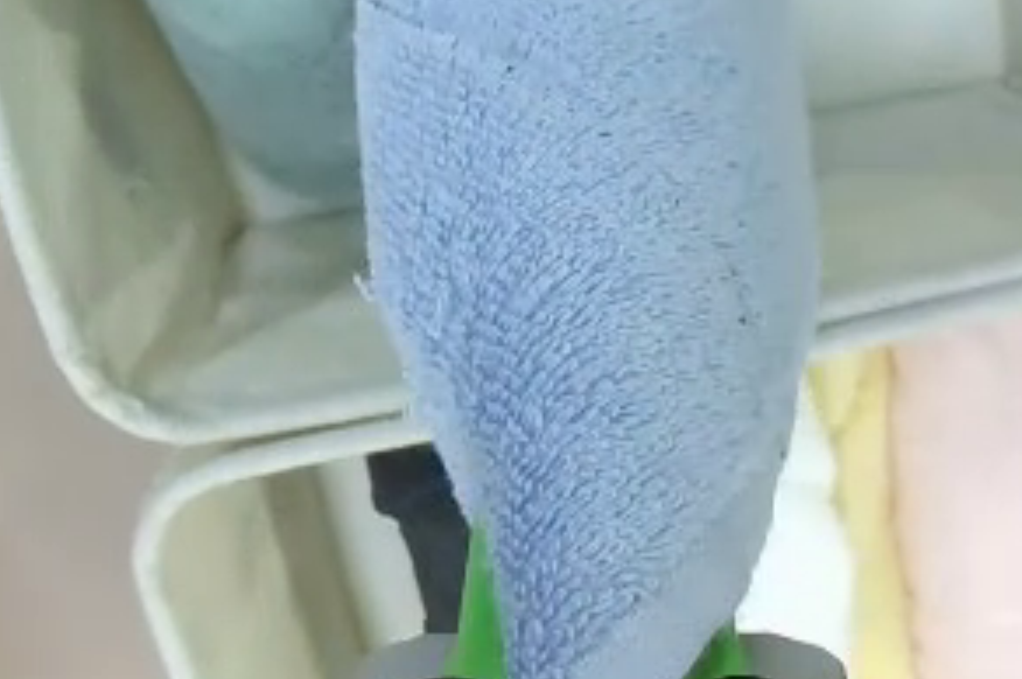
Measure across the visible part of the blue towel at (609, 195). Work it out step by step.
True span ≈ 4.8 cm
Endpoints: (370, 215), (810, 180)
Span in pixels = √((810 - 370)² + (215 - 180)²) = 441 px
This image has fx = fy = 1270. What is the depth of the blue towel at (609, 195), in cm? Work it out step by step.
Depth = focal length × true span / span in pixels = 1270 × 4.8 / 441 = 13.8 cm
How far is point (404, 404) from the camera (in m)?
0.276
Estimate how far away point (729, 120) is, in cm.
13.1
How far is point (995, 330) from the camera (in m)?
0.340
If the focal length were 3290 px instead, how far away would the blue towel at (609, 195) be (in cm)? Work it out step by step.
Depth = focal length × true span / span in pixels = 3290 × 4.8 / 441 = 35.8 cm
